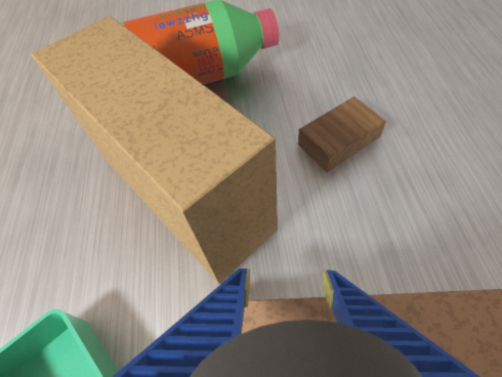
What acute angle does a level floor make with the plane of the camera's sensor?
about 32 deg

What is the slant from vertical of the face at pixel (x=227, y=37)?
about 36 deg

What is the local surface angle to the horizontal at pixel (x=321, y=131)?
about 0 deg

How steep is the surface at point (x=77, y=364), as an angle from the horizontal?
about 0 deg

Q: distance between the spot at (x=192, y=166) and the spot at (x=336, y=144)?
about 0.12m

